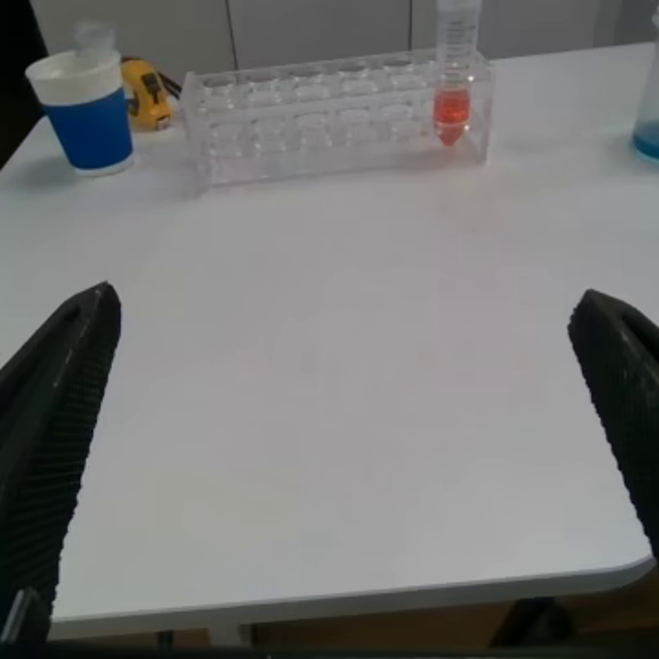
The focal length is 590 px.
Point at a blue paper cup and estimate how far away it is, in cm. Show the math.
Pixel: (74, 79)
Endpoints: (70, 51), (89, 174)
Size in pixels = √((89 − 70)² + (174 − 51)²) = 124 px
Physical size ≈ 10.8 cm
Depth = focal length × physical size / size in pixels = 590 × 10.8 / 124 = 51.4 cm
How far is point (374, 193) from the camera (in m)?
0.457
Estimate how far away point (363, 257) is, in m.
0.394
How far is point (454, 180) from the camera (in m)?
0.460
